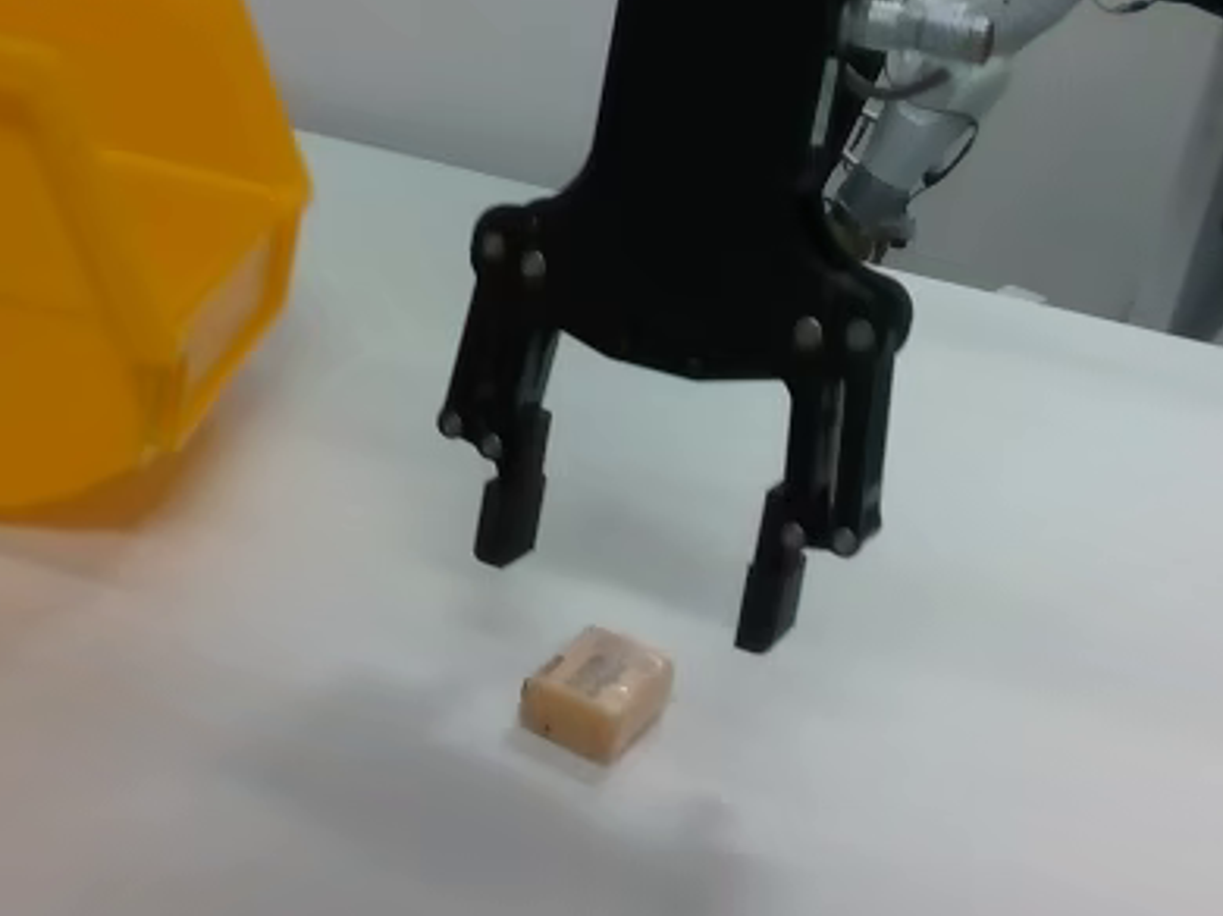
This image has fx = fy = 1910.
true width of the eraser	1.1 inches
